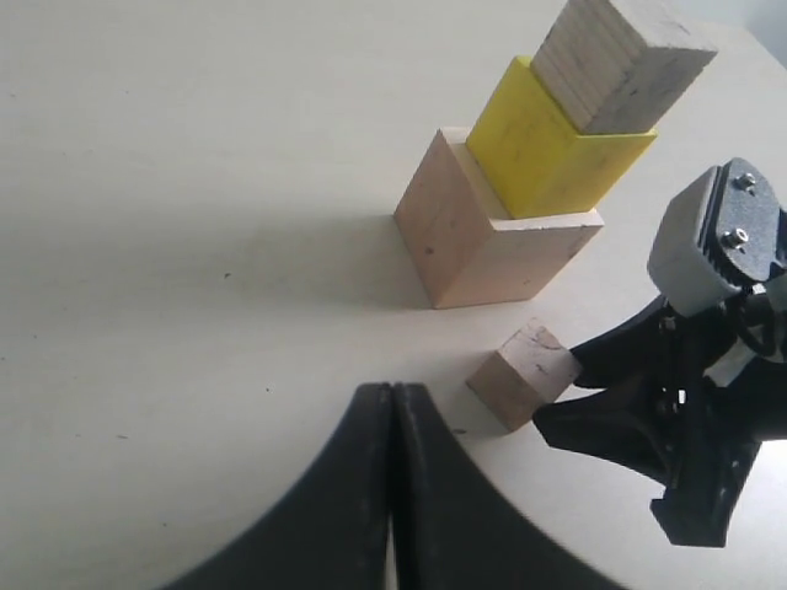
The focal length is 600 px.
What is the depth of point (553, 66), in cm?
29.1
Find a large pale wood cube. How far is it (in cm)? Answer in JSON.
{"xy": [476, 257], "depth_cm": 33.3}
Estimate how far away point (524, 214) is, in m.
0.32
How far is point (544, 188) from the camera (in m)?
0.31
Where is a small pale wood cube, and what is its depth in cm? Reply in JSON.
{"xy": [525, 375], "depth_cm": 32.0}
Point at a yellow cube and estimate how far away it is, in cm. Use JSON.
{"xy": [545, 169], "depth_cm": 30.0}
